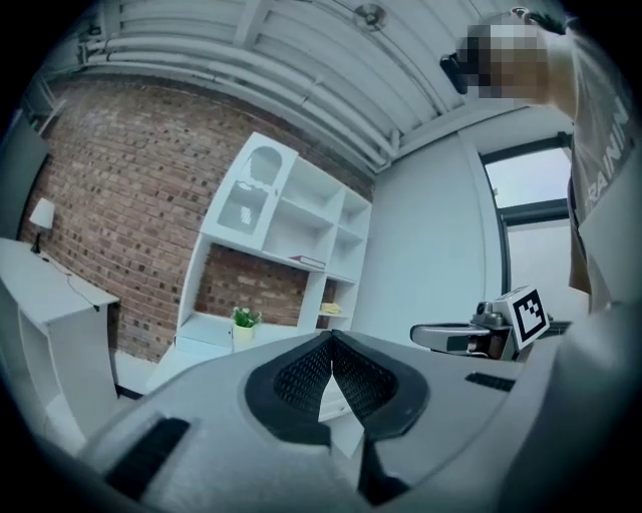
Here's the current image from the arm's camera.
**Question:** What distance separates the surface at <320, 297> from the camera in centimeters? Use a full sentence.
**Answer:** The range from the camera to the surface at <320, 297> is 88.0 centimetres.

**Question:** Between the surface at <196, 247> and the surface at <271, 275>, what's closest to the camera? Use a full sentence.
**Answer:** From the camera's viewpoint, the closer of the surface at <196, 247> and the surface at <271, 275> is the surface at <196, 247>.

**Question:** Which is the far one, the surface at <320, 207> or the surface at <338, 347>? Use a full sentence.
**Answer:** Of the surface at <320, 207> and the surface at <338, 347>, the one farther from the camera is the surface at <320, 207>.

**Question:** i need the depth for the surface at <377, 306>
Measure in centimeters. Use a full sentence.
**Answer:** From the viewpoint of this photo, the surface at <377, 306> is 125.2 centimetres away.

